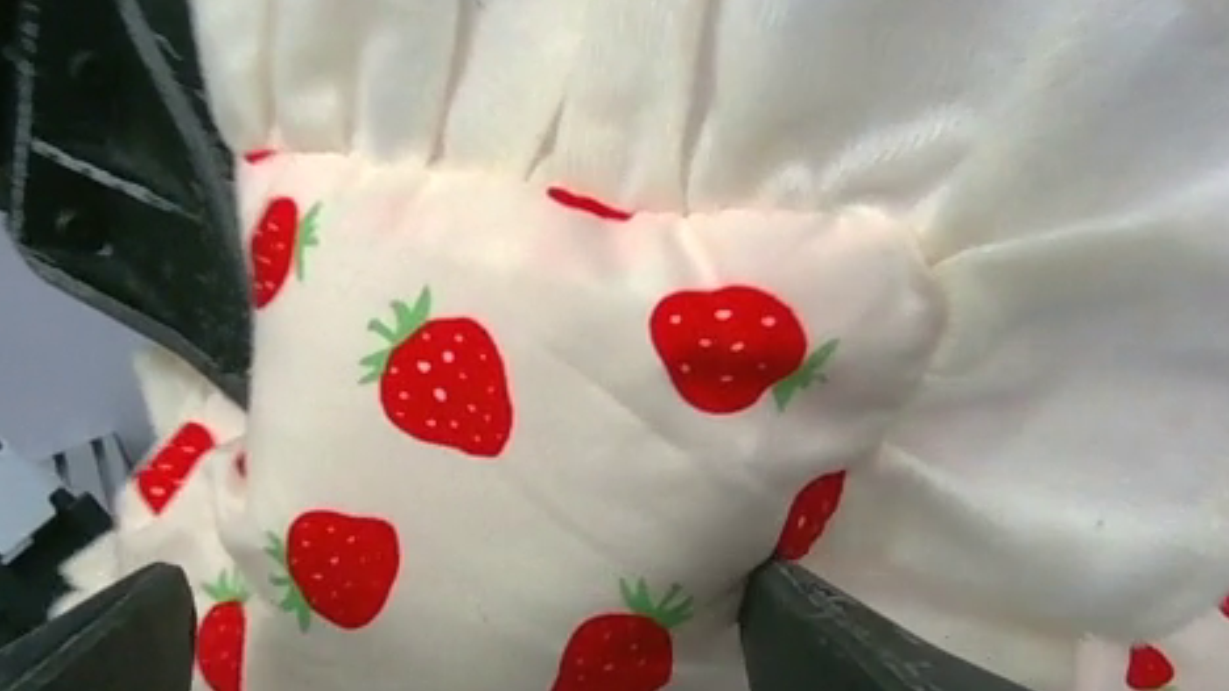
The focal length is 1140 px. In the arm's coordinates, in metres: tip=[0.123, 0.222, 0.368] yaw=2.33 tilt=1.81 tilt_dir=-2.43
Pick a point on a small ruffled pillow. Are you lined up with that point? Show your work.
Small ruffled pillow: at (852, 211)
Going straight down, the gripper lands at: (467, 581)
Error right in the image ≈ 0.053 m
Error up in the image ≈ 0.011 m
Image right, in the arm's axes = (cos(yaw), sin(yaw)) = (cos(2.33), sin(2.33)) = (-0.688, 0.725)
Image up, in the arm's axes = (-sin(yaw), cos(yaw)) = (-0.725, -0.688)
Move = error right × image right + error up × image up = 0.053 × (-0.688, 0.725) + 0.011 × (-0.725, -0.688) = (-0.044, 0.031) m
Goal = tip + move = (0.123, 0.222) + (-0.044, 0.031) = (0.079, 0.253) m
Distance to move = √((-0.044)² + 0.031²) = 0.054 m
Lined up (within 0.02 m)? 0.054 ≥ 0.02, so no
